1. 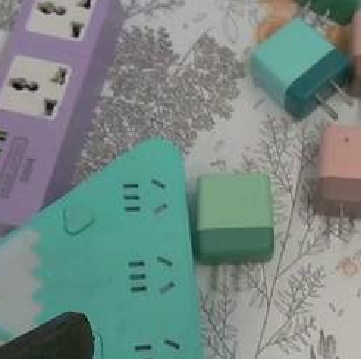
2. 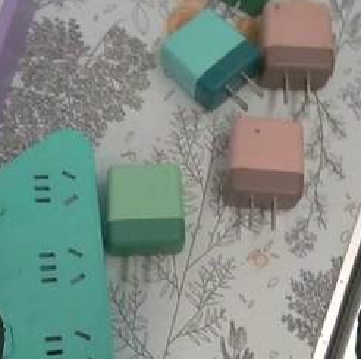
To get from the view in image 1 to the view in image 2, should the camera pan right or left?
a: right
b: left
a
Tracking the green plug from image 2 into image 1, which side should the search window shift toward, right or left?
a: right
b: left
a
